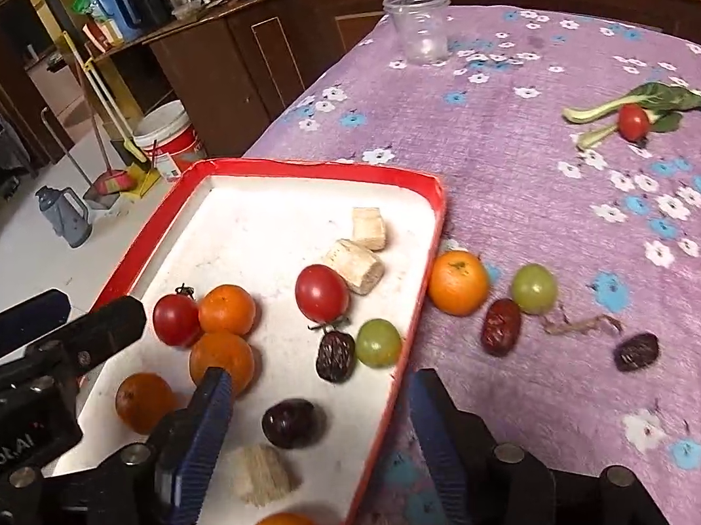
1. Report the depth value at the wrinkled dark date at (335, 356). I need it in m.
0.204 m.
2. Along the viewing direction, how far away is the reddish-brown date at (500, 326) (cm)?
18.9 cm.
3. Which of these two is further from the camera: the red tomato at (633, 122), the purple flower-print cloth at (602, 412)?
The red tomato.
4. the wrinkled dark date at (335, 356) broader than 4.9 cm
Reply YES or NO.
NO.
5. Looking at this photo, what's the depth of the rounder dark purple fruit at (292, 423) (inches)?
7.1 in.
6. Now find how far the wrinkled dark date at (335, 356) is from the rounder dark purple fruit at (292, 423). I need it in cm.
4.2 cm.
